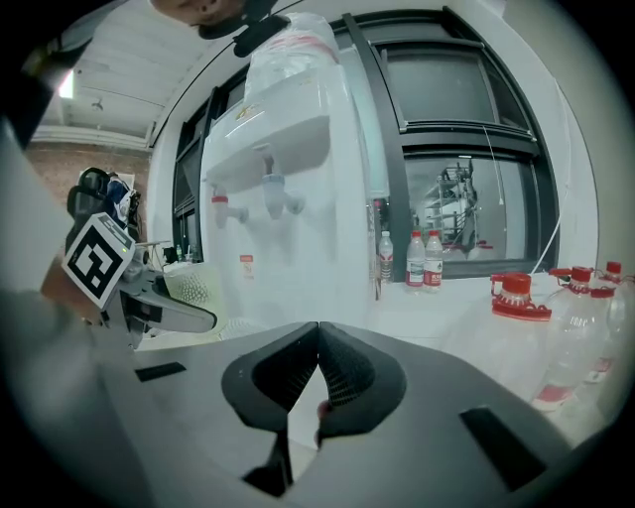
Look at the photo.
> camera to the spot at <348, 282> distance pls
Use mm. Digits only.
154
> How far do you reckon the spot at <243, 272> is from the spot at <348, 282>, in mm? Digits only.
193
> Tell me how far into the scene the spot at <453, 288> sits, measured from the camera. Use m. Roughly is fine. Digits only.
0.47
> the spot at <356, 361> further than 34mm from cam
yep
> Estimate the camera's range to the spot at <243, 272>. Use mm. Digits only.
250
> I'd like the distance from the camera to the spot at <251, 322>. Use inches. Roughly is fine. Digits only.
10
